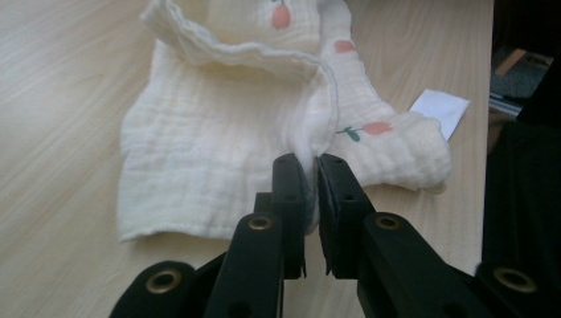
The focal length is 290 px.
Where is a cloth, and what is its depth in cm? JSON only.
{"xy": [213, 151], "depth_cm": 13.3}
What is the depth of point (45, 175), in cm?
14.4
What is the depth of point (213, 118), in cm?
15.3
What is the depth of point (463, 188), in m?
0.16
